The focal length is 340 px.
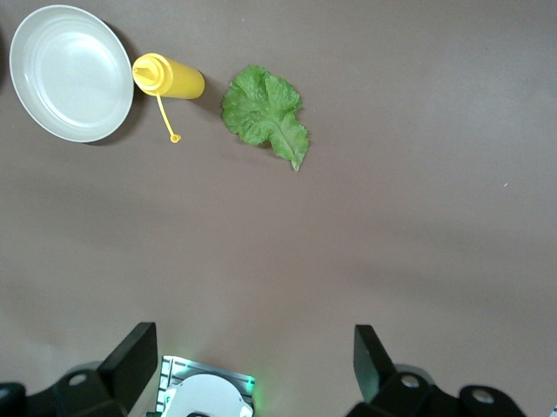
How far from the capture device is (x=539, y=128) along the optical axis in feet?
1.659

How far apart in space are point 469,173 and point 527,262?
0.194 metres

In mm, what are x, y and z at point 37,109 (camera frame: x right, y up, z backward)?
(-397, 166, -545)

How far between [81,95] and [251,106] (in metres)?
0.280

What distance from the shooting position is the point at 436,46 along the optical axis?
1.595 ft

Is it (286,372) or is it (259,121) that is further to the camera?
(286,372)

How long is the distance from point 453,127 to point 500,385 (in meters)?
0.508

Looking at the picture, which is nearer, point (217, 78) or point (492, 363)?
point (217, 78)

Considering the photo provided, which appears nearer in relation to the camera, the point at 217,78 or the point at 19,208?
the point at 217,78

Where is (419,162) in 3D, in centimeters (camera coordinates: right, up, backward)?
(22.2, 7.7, -53.5)

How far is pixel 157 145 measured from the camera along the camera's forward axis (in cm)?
56.4

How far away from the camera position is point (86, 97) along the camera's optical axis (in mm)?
543

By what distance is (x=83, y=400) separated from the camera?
96mm

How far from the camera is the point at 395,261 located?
588 millimetres

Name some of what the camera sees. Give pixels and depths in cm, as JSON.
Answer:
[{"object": "lettuce", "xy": [264, 112], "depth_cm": 52.2}]

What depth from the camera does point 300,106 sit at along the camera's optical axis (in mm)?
524

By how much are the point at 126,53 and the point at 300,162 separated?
0.323 m

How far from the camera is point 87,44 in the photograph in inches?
20.42
